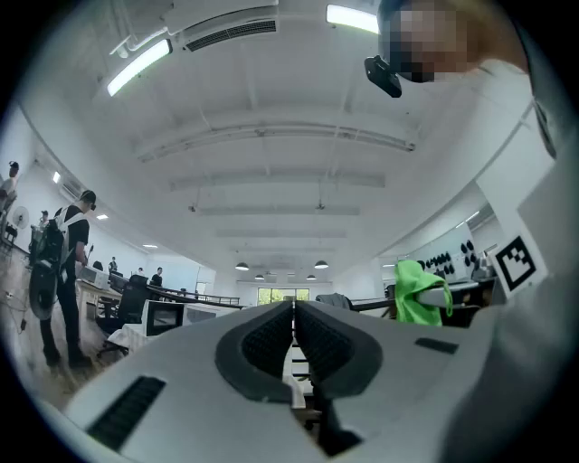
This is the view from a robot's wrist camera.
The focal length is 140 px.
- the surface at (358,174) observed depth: 277.4cm.
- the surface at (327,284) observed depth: 683.5cm.
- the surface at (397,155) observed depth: 212.9cm.
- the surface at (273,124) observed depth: 171.5cm.
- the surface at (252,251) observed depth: 605.2cm.
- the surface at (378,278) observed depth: 373.6cm.
